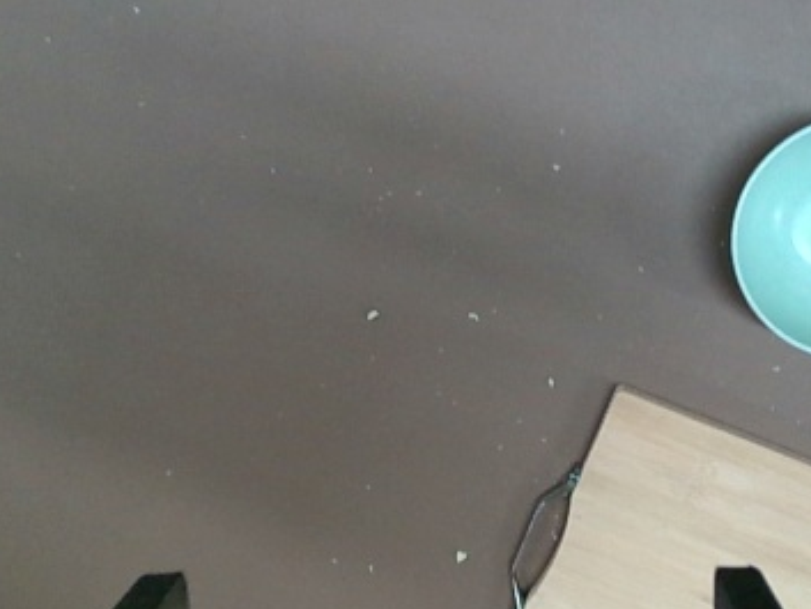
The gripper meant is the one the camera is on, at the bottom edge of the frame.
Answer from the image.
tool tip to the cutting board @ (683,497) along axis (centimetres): 37.6
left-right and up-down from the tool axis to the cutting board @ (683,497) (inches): right by 4.7, down by 5.3
